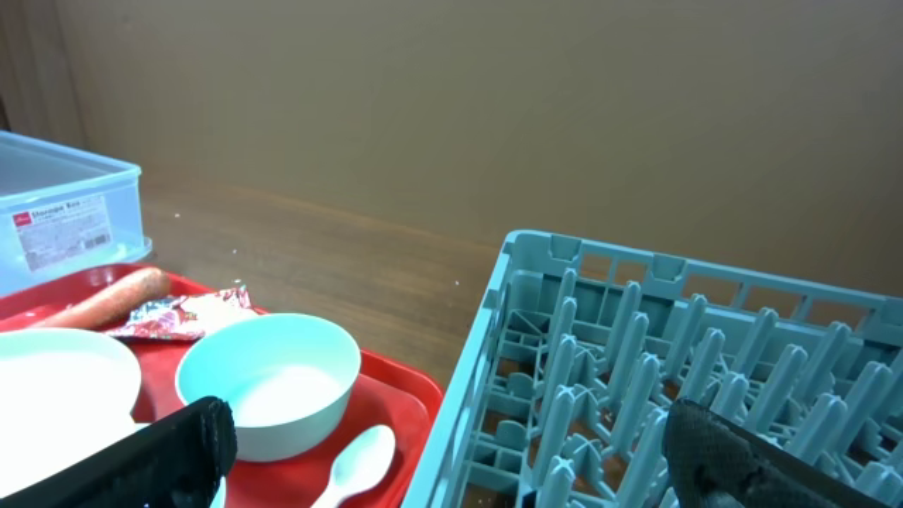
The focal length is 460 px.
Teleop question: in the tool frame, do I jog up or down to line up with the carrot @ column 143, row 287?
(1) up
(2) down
(2)
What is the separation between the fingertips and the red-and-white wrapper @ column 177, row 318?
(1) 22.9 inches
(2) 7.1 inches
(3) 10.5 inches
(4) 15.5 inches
(4)
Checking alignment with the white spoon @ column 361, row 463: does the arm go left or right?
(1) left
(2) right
(1)
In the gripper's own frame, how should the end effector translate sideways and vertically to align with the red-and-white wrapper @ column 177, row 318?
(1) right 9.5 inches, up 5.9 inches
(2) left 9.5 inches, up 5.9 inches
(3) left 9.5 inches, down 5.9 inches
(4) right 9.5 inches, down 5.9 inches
(3)
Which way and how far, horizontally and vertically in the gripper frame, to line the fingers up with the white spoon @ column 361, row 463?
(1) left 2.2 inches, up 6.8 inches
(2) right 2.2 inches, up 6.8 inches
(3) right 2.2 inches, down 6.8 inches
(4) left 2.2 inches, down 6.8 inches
(4)
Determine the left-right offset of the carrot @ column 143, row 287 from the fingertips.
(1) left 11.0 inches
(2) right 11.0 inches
(1)
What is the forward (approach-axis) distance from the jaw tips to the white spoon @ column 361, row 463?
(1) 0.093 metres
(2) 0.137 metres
(2)
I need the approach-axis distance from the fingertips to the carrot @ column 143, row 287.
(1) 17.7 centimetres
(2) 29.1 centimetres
(2)
